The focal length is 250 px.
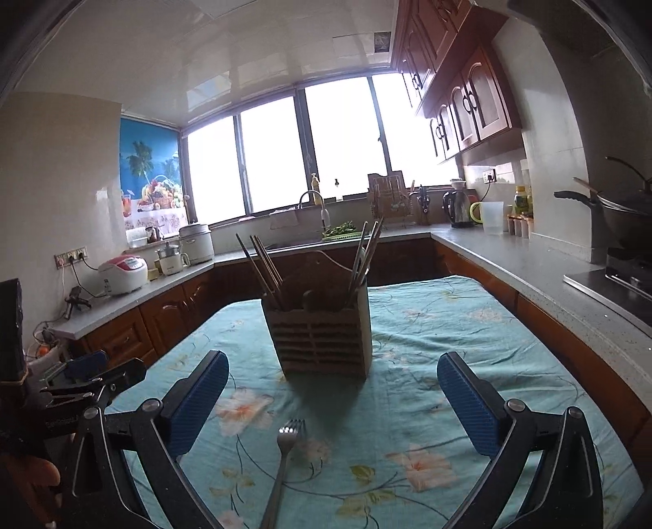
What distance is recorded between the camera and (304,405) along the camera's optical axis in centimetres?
30.9

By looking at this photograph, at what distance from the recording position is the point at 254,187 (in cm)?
214.1

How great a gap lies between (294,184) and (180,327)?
150.2cm

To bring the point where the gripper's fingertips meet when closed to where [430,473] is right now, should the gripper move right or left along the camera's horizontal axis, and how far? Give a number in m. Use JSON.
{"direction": "right", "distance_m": 0.094}

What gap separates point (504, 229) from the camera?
1.002 m

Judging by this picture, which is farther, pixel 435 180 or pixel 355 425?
pixel 435 180

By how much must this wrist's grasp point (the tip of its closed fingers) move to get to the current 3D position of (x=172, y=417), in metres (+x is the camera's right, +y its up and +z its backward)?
(-0.052, -0.008, 0.070)

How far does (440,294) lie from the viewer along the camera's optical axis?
58.9cm

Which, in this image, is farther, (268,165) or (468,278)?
(268,165)

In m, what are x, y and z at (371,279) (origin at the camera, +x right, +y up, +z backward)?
(0.234, -0.003, -1.455)

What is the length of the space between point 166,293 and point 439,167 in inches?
86.07

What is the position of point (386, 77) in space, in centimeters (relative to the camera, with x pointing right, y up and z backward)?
(49.2, 180.1, -165.6)

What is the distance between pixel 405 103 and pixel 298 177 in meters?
1.177

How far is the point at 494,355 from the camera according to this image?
12.44 inches

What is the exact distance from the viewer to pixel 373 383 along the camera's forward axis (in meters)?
0.334

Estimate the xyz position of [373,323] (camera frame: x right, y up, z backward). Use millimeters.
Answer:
(89, -92, -511)

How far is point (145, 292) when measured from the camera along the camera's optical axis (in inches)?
40.94

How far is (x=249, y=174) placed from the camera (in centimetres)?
211.4

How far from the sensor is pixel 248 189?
2146 mm

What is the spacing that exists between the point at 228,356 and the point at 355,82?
2324mm

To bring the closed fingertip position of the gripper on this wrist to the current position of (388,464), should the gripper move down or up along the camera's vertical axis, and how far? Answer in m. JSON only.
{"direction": "down", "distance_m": 0.150}

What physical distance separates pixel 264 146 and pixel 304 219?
2.789 feet

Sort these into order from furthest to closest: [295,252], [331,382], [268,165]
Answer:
[268,165], [295,252], [331,382]

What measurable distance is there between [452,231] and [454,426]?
122.0 centimetres

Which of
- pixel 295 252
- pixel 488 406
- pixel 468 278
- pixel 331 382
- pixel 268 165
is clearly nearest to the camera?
pixel 488 406

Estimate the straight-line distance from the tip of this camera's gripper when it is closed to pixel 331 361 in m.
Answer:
0.239

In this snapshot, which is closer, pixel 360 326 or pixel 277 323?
pixel 360 326
